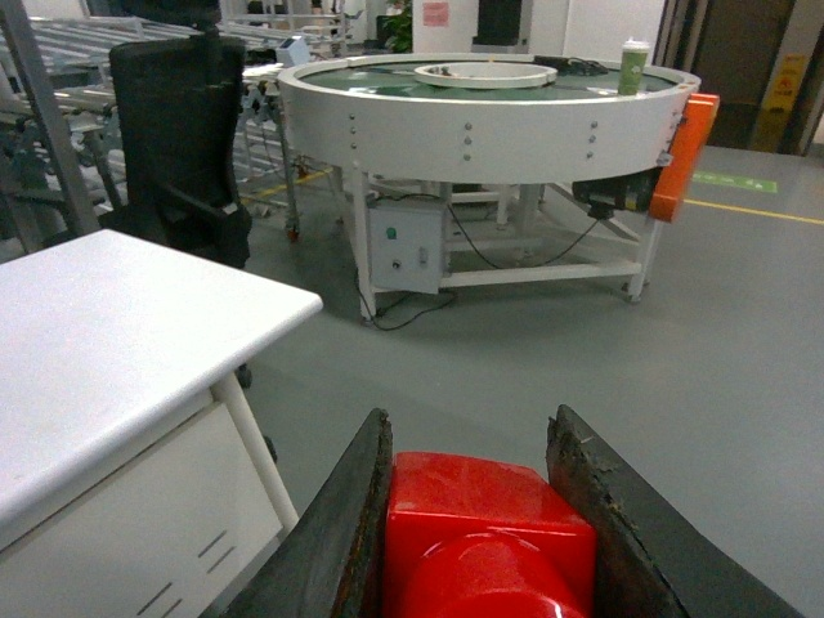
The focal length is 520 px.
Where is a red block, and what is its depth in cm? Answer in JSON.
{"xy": [482, 537], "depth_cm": 7.4}
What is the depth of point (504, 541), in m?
0.073
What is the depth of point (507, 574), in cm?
6.6
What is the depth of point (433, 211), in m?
1.769
